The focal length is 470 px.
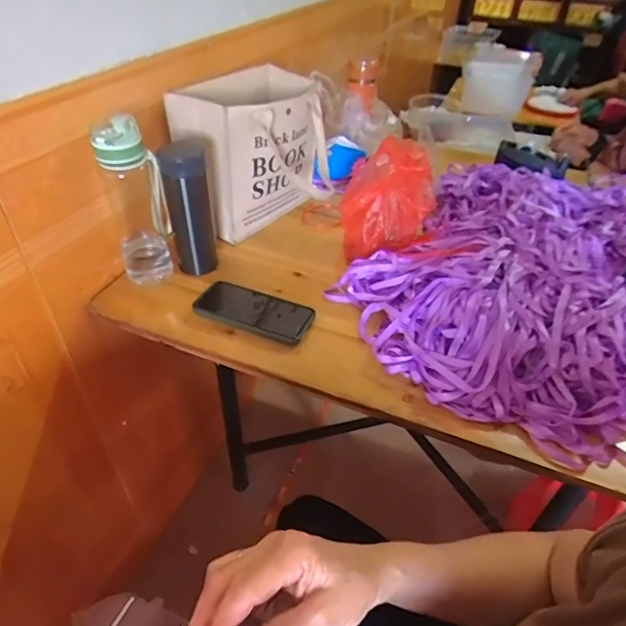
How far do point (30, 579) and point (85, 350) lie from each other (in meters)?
0.495

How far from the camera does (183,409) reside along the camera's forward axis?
1174 millimetres

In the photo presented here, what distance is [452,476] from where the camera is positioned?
1.131 m

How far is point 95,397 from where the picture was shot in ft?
2.604

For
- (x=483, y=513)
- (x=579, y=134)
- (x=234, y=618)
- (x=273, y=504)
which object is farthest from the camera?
(x=579, y=134)

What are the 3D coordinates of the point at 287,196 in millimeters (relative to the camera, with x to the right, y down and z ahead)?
(-49, -223, 892)

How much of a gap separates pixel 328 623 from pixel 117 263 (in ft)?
2.116

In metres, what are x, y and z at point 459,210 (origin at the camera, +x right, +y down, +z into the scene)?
(0.267, -0.186, 0.850)

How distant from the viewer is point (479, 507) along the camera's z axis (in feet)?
3.635

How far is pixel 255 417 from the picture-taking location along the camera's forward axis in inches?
58.84

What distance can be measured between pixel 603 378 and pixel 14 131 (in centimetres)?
71.0

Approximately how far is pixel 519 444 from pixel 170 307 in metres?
0.485

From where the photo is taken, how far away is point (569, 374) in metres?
0.535

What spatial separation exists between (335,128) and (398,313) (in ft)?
2.186

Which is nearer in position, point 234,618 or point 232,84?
point 234,618

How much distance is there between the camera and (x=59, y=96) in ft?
1.822

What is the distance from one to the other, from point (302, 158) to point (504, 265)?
40.8cm

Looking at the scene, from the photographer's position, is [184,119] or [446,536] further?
[446,536]

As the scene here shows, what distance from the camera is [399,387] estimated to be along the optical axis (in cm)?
58.3

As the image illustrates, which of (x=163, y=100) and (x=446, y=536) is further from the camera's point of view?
(x=446, y=536)

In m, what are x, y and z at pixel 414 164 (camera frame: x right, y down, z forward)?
(0.155, -0.228, 0.716)

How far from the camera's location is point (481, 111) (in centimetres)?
224.2

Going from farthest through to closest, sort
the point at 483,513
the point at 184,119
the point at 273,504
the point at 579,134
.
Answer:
1. the point at 579,134
2. the point at 273,504
3. the point at 483,513
4. the point at 184,119
